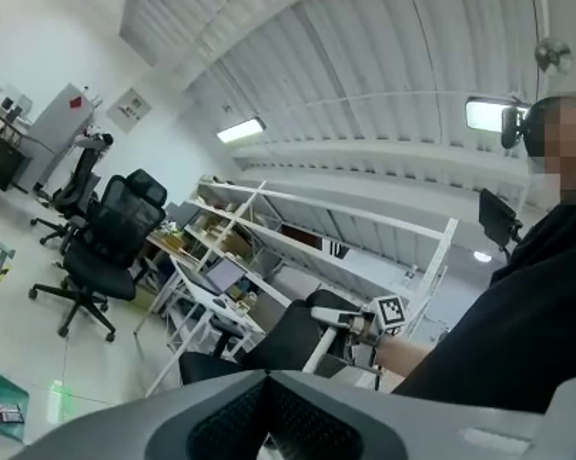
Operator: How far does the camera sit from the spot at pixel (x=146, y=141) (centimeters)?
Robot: 313.1
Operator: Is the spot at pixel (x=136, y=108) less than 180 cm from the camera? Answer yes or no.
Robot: no
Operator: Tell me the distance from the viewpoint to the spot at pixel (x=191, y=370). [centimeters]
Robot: 74.9
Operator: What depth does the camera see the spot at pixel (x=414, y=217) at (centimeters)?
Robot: 228.9
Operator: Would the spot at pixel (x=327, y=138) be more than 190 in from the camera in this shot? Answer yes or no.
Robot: no
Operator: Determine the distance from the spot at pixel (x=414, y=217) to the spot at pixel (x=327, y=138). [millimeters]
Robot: 1478
